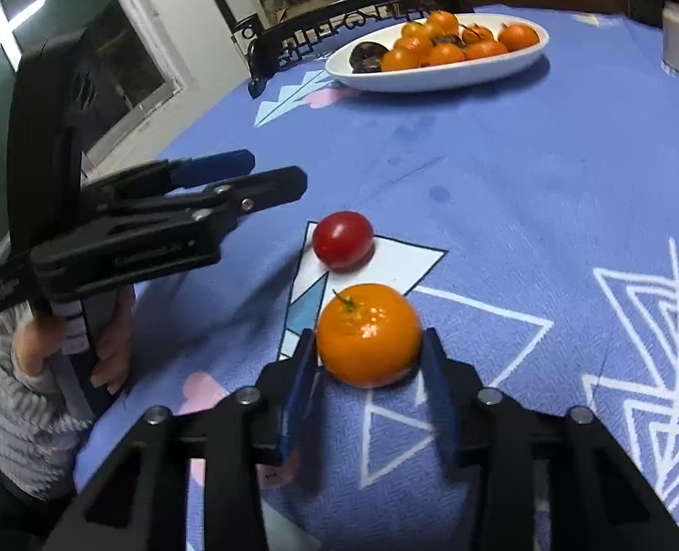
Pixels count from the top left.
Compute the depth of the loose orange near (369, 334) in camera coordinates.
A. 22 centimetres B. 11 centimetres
B.
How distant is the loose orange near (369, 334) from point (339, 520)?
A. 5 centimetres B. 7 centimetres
B.
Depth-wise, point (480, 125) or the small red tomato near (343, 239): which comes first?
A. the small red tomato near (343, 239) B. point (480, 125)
A.
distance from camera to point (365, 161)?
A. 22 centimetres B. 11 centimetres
A.
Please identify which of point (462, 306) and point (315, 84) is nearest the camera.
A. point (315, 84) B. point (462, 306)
B.
